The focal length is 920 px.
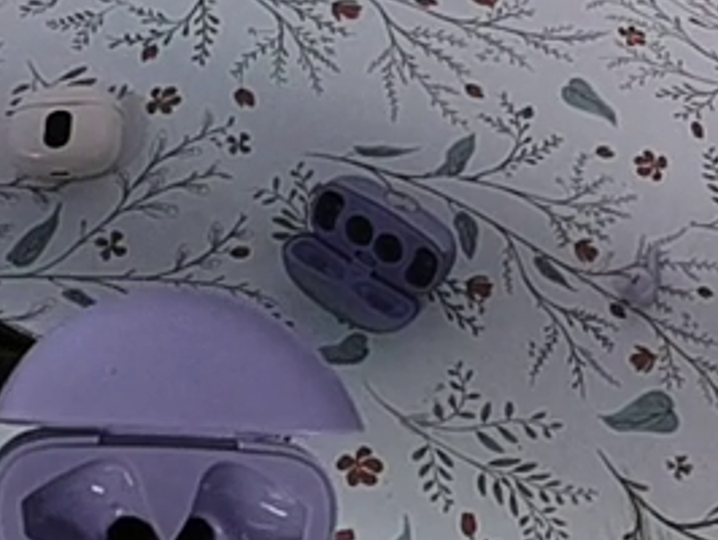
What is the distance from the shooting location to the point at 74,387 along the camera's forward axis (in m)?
0.10

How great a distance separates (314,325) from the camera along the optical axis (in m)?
0.38

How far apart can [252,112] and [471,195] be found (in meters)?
0.11

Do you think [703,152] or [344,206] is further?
[703,152]

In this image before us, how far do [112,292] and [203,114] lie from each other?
9.8 cm

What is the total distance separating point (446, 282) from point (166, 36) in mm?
190

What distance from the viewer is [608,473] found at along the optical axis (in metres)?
0.36

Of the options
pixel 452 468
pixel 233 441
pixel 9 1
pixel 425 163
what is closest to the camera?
pixel 233 441

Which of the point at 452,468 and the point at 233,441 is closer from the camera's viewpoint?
the point at 233,441

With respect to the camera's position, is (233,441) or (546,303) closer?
(233,441)

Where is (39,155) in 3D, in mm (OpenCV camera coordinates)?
(-142, -50, 390)

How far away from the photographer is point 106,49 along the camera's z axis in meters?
0.44

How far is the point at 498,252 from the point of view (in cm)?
40.2

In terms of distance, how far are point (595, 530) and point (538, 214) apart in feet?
0.47

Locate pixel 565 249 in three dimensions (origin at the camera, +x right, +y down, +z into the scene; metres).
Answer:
(0.092, -0.009, 0.404)

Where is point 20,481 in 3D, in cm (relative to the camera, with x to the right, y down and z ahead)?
(-4.4, 2.7, 11.1)

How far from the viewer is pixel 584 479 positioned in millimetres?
360

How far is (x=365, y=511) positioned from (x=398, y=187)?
14.6 cm

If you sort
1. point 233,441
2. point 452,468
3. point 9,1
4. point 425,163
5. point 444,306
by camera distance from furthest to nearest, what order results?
point 9,1 → point 425,163 → point 444,306 → point 452,468 → point 233,441

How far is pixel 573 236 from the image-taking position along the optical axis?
40.8cm

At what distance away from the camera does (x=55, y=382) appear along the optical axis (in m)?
0.10

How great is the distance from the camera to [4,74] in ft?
1.43
